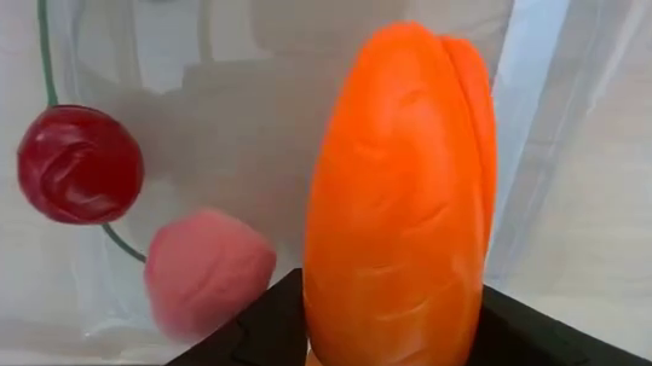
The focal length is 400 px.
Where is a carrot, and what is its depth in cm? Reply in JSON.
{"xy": [400, 207], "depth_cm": 6.7}
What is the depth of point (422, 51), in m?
0.067
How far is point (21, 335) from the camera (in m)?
0.132
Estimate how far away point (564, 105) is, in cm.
9.8
